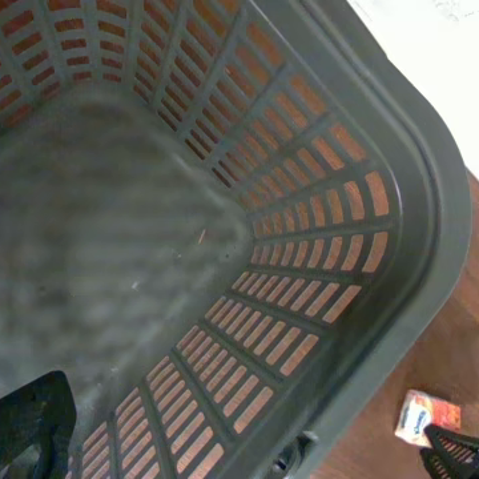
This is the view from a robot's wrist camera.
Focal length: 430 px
| finger-to-grey basket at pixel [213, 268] gap (metres) | 0.34 |
